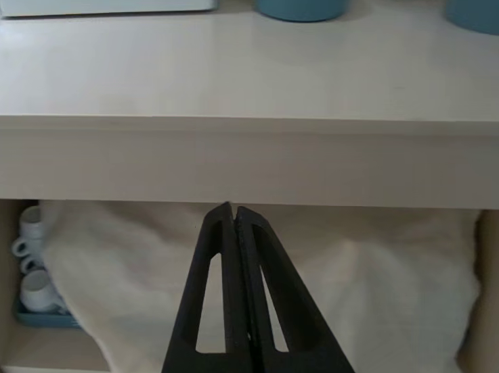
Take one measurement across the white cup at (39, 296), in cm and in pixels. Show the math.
Physical size ≈ 7.5 cm
Opposite edges: (27, 274), (48, 311)
Size in pixels = sqrt((48 - 27)^2 + (311 - 274)^2) = 43 px
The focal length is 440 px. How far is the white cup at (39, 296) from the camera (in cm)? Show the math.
Depth = focal length * physical size / size in pixels = 440 * 7.5 / 43 = 76.7 cm
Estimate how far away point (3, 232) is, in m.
0.760
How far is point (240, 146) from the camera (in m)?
0.402
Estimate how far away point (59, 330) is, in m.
0.804
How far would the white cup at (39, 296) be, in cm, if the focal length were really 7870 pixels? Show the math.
Depth = focal length * physical size / size in pixels = 7870 * 7.5 / 43 = 1372.7 cm
